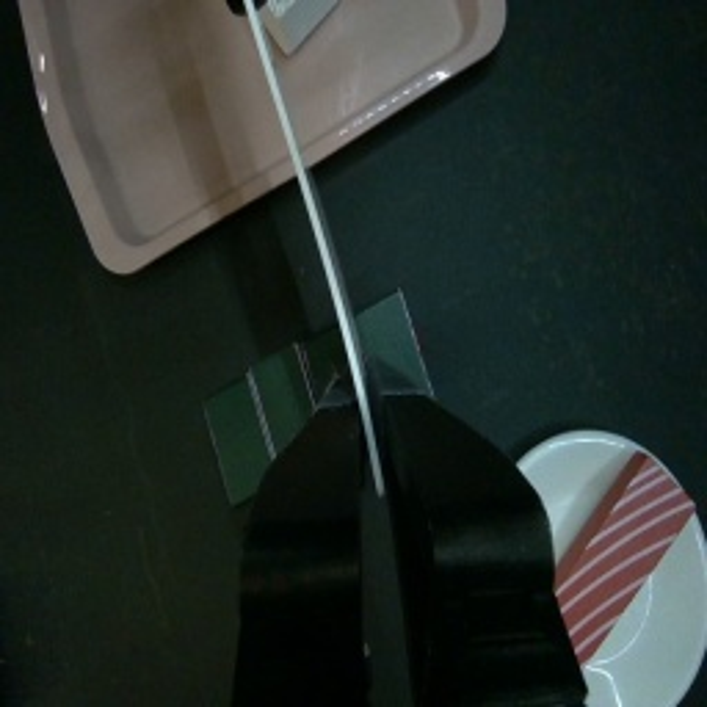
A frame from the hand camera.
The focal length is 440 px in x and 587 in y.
The camera is separated from pixel (139, 465) by 24.0 cm.
A string stretched from pixel (169, 48) to pixel (92, 528) would measure 21.0 cm.
Seen from the camera, pixel (169, 48) lies at a depth of 24.9 cm.
Pixel (277, 570) sits 7.1 cm from the camera.
From the camera's viewpoint, the farther of pixel (468, 669) and pixel (617, 175) is pixel (617, 175).
In camera coordinates, pixel (412, 62) has a depth of 23.7 cm.
Between pixel (468, 669) and pixel (617, 175), the distance is 23.7 cm.
